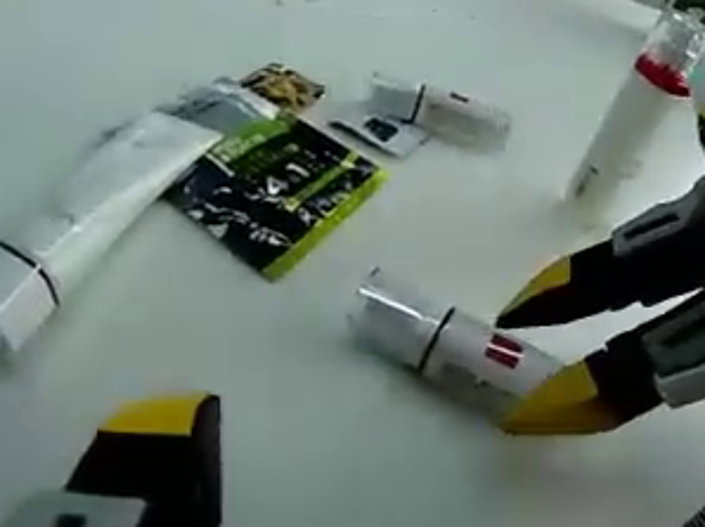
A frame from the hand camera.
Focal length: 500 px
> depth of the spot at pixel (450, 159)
around 0.362 m
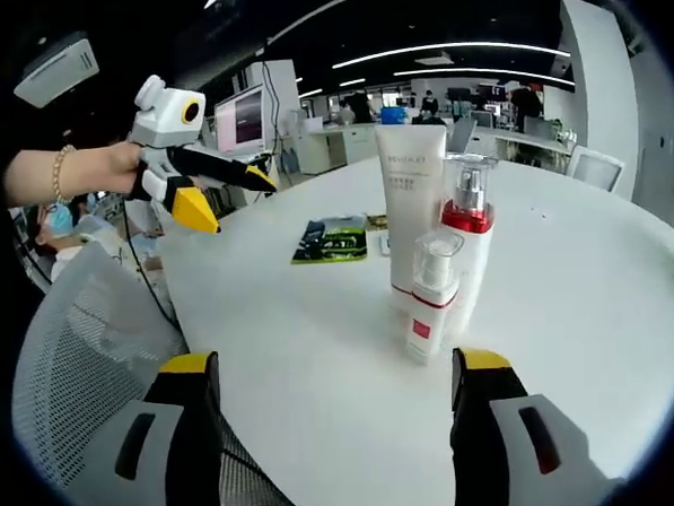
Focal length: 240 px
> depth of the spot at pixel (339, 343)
around 0.228 m
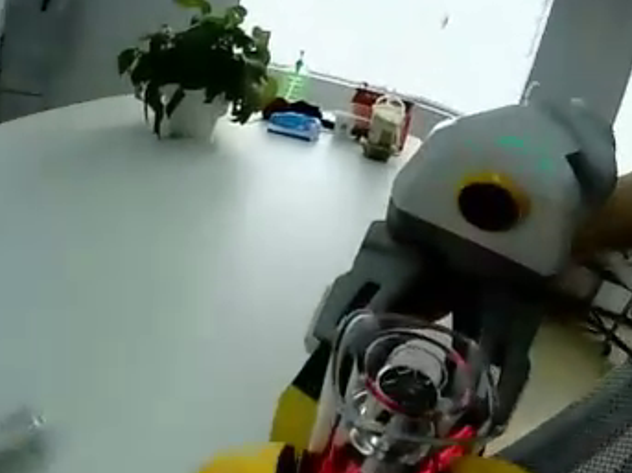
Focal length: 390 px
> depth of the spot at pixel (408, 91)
around 2.183 m
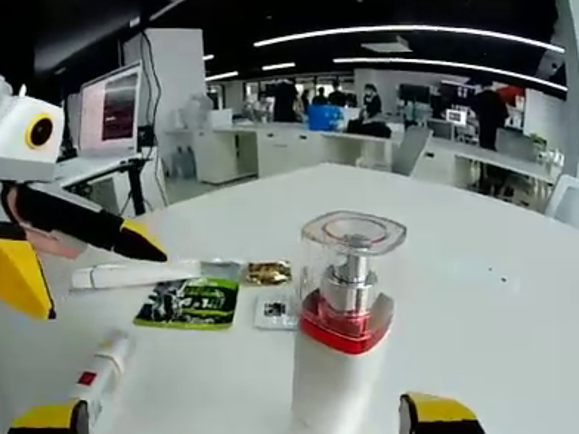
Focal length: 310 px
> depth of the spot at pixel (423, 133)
around 1.935 m
